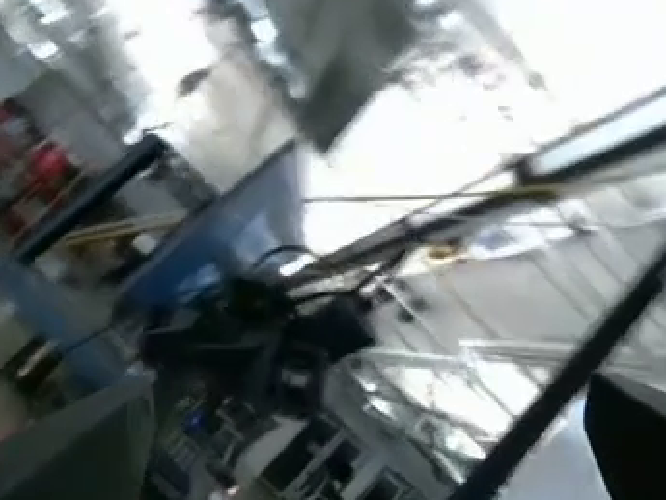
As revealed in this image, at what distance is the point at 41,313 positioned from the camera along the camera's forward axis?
46.70 inches

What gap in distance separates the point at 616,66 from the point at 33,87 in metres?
4.09

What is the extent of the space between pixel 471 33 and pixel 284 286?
8.569 ft

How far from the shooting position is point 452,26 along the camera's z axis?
2.94 meters

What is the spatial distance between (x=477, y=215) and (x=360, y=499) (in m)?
3.17

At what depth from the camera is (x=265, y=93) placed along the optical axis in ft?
14.56

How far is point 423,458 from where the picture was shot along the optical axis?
499.8 cm

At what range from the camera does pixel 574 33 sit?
8.226ft

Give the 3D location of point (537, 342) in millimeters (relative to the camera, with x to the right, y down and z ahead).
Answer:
(1446, 661, 4425)

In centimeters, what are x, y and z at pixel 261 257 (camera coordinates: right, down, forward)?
(-15.5, 1.8, 135.0)

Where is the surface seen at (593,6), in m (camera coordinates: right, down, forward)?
(0.954, -0.888, 2.362)

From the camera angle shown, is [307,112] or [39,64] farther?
[39,64]

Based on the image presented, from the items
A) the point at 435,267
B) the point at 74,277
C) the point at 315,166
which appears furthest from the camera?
the point at 435,267

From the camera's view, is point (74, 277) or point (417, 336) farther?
point (417, 336)

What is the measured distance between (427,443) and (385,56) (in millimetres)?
3104

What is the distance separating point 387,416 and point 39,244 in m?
4.10

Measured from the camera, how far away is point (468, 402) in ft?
16.61

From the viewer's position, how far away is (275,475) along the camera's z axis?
4.80m

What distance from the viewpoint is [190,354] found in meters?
0.51

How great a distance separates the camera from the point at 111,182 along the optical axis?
4.459ft

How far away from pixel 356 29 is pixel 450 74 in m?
0.61

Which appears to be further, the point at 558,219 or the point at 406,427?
the point at 406,427

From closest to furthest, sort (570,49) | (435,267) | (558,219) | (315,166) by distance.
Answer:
(570,49), (558,219), (315,166), (435,267)
